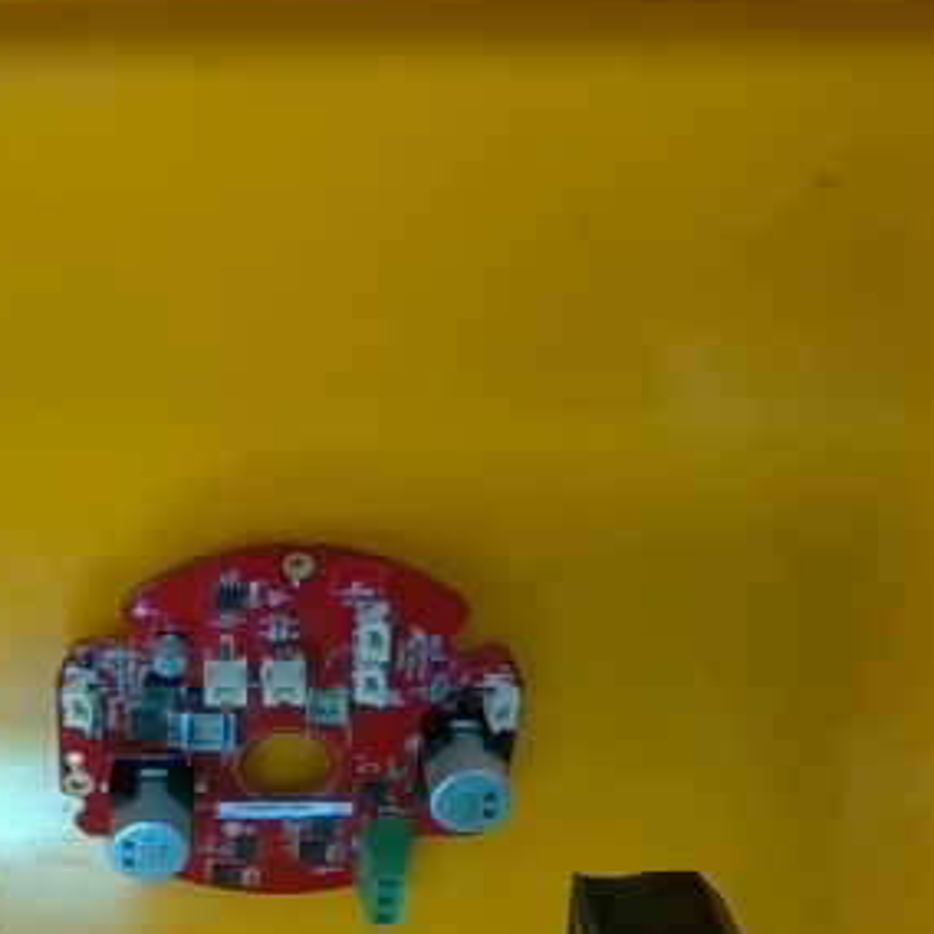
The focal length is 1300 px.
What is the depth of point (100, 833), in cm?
26.2
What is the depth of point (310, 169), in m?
0.23
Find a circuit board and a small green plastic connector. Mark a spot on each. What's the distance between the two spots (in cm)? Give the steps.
Circuit board: at (376, 692), depth: about 25.1 cm
Small green plastic connector: at (383, 846), depth: about 26.7 cm
Offset in the image plane: about 3.7 cm
Depth offset = 26.7 - 25.1 = 1.6 cm
Straight-line distance = sqrt(offset in the image plane^2 + depth offset^2) = sqrt(3.7^2 + 1.6^2) = 4.0 cm
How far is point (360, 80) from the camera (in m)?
0.23
